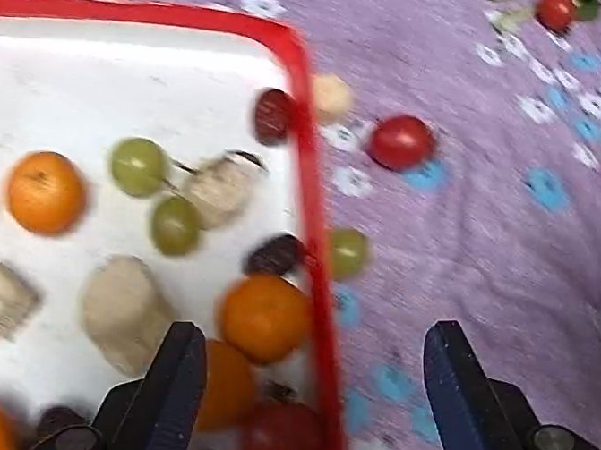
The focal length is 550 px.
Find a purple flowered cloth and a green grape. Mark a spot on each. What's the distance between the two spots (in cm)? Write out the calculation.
Purple flowered cloth: pixel (567, 158), depth ≈ 33.0 cm
Green grape: pixel (140, 166), depth ≈ 23.4 cm
Offset across the image ≈ 24.0 cm
Depth offset = 33.0 − 23.4 = 9.6 cm
Straight-line distance = √(offset across the image² + depth offset²) = √(24.0² + 9.6²) = 25.8 cm
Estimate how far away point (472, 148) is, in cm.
31.8
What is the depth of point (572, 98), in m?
0.365
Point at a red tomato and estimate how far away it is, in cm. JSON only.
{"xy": [284, 437], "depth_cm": 18.7}
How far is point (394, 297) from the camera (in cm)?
25.6
